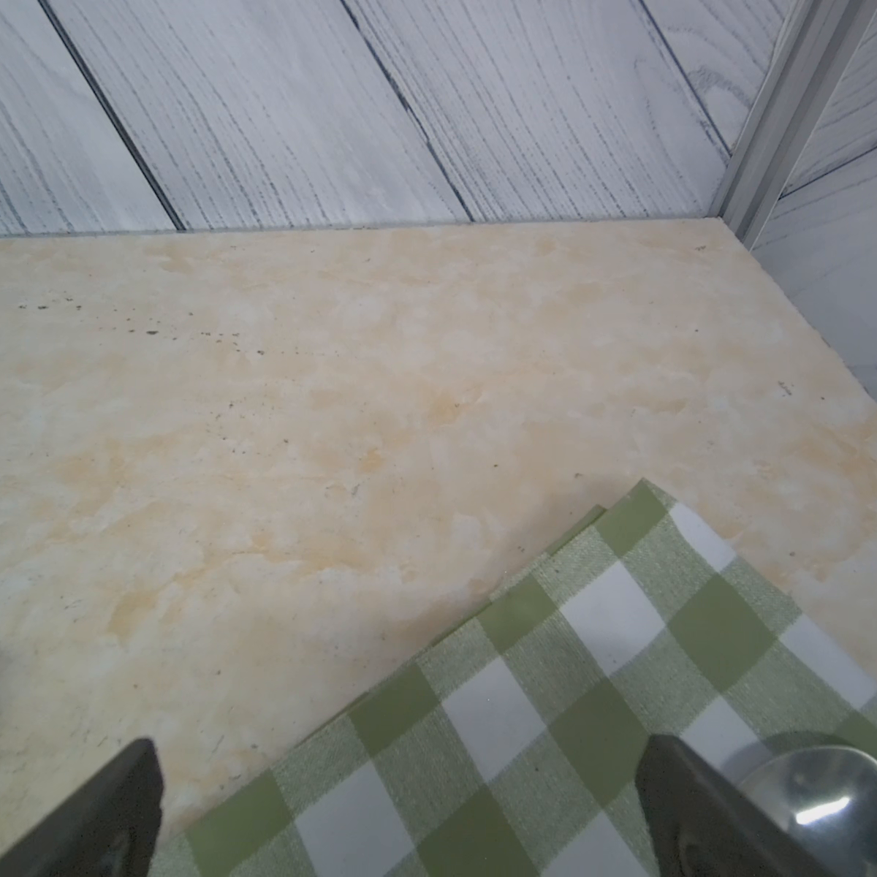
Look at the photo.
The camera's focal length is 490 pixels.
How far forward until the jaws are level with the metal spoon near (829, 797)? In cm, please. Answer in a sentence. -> The forward offset of the metal spoon near (829, 797) from the gripper's fingertips along the tool axis is 1.5 cm.
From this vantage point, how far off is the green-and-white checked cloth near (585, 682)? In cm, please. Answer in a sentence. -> The green-and-white checked cloth near (585, 682) lies at roughly 14.8 cm from the camera.
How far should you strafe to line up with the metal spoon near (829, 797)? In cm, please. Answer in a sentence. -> The TCP must translate sideways to align with the metal spoon near (829, 797), by 10.7 cm right.
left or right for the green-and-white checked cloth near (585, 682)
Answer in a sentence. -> To bring the tool in line with the green-and-white checked cloth near (585, 682), nudge it right.
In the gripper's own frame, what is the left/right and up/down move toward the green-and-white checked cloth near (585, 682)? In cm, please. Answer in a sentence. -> To center the green-and-white checked cloth near (585, 682) on the tool axis, the gripper moves 5.3 cm right and 3.3 cm down.
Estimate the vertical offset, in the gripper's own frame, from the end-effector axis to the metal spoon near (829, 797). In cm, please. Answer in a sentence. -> In the end effector frame, the vertical misalignment between the approach axis and the metal spoon near (829, 797) is 3.8 cm down.
